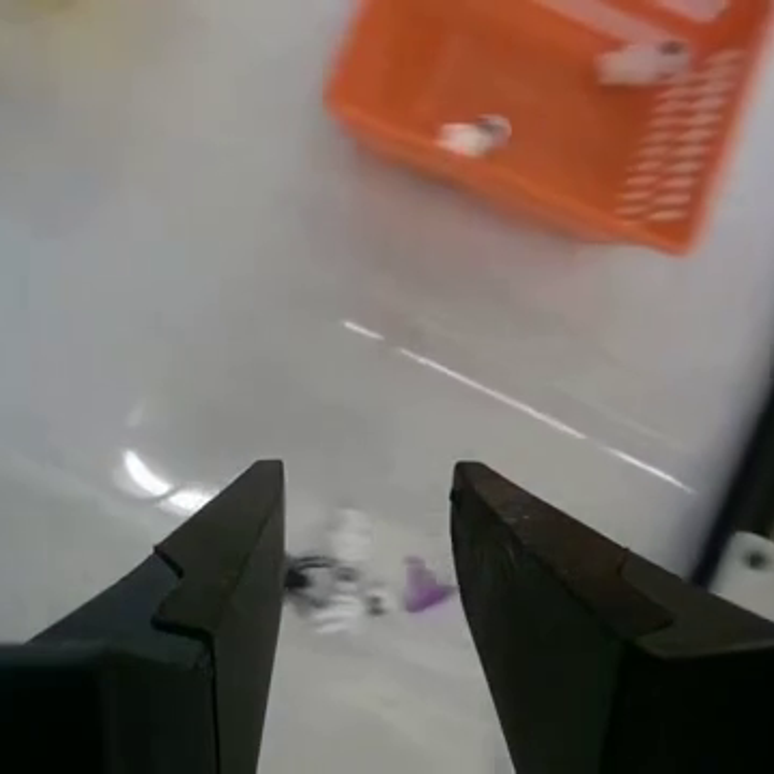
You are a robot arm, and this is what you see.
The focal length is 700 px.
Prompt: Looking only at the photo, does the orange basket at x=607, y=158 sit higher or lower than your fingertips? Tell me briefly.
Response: In the photo, the orange basket at x=607, y=158 appears higher than the fingertips.

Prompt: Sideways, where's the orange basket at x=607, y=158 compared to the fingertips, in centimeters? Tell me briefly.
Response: I'd say 12.0 cm right.

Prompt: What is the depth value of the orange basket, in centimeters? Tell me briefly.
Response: 31.8 cm, roughly.

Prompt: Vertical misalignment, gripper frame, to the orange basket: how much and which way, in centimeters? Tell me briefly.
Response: 4.0 cm up.

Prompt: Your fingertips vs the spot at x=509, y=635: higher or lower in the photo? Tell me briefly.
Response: The fingertips are higher in the photo.

